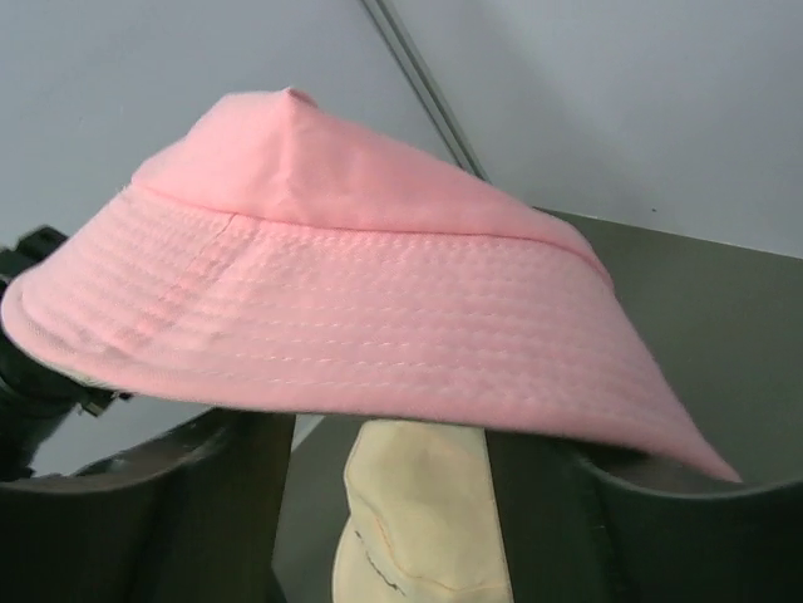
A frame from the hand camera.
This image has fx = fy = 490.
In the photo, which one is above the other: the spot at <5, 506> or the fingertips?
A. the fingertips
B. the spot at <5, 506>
A
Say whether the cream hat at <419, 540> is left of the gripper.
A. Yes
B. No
B
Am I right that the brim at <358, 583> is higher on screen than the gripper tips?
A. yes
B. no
B
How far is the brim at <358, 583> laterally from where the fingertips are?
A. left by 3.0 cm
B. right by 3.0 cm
A
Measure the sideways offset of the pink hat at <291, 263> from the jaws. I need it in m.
left by 0.018 m
